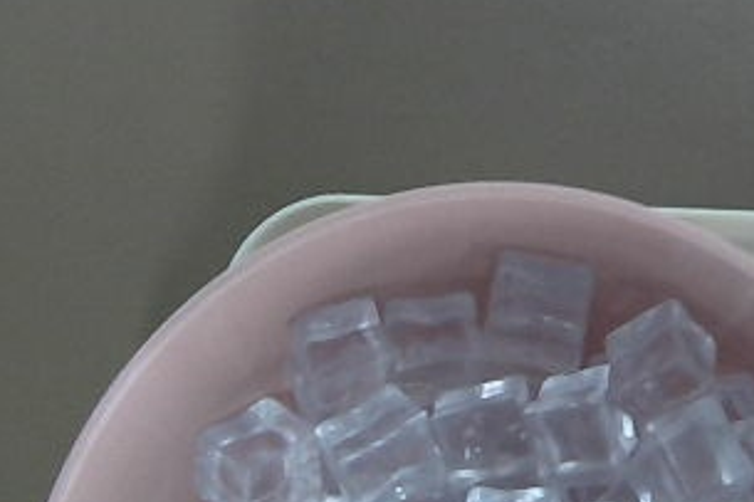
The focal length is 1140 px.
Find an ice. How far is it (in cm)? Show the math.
Location: (260, 453)
Opposite edges: (200, 496), (313, 434)
Size in the image = √((313 − 200)² + (496 − 434)²) = 129 px
True size ≈ 3.1 cm
Depth = focal length × true size / size in the image = 1140 × 3.1 / 129 = 27.4 cm
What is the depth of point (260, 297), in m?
0.266
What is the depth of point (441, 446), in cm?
28.3
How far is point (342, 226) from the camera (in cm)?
25.3
